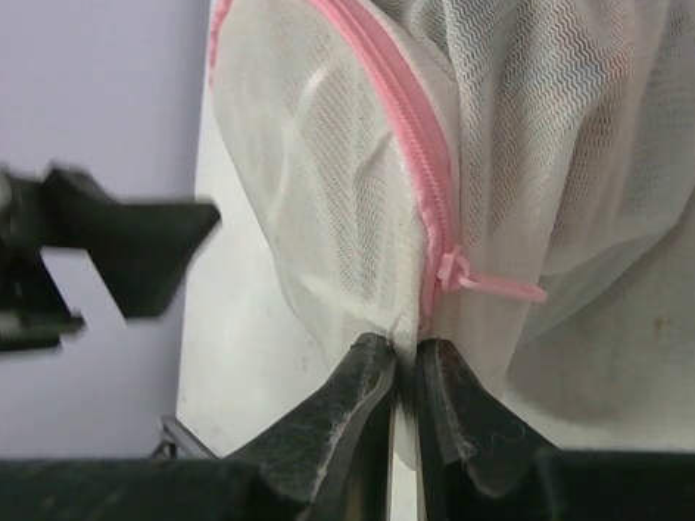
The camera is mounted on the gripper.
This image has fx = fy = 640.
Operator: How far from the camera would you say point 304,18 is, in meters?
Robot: roughly 0.153 m
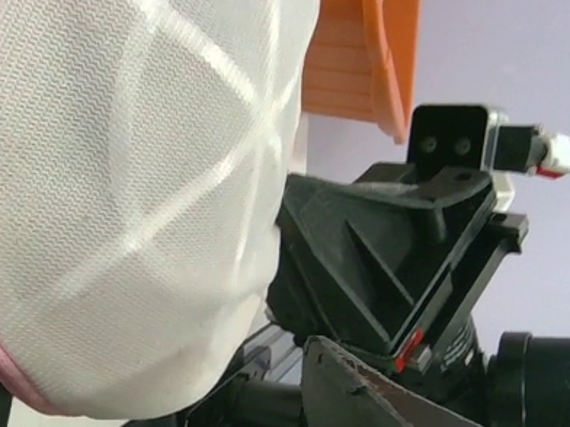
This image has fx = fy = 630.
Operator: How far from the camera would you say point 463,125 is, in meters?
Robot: roughly 0.337 m
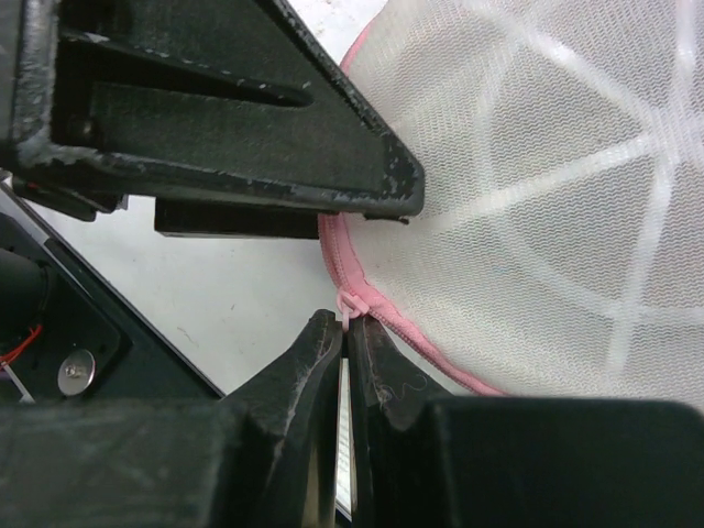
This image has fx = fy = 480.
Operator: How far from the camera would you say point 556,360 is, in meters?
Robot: roughly 0.149 m
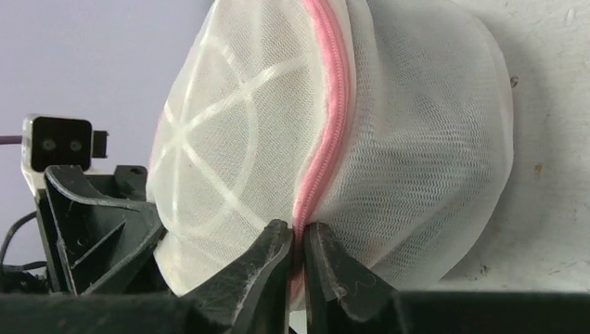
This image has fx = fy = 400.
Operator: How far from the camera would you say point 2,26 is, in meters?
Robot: roughly 0.653 m
